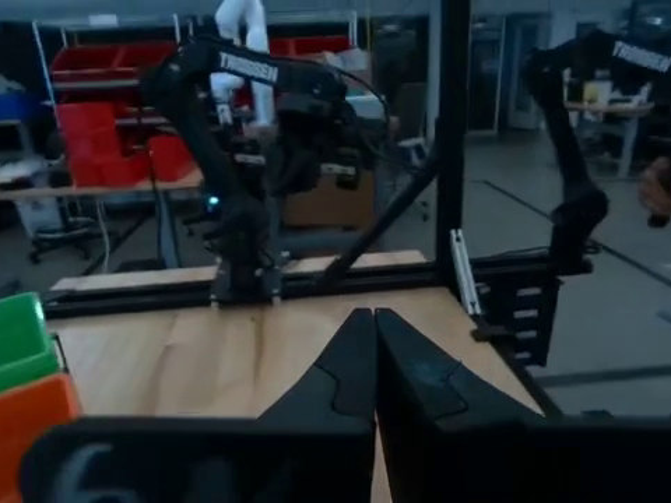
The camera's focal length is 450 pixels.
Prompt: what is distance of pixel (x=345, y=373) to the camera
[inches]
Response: Around 2.8 inches.

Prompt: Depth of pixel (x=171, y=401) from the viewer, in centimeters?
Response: Close to 57.1 centimeters.

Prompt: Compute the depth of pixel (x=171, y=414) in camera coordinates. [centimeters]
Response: Roughly 55.1 centimeters from the viewpoint.

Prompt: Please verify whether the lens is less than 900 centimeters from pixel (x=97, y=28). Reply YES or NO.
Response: YES

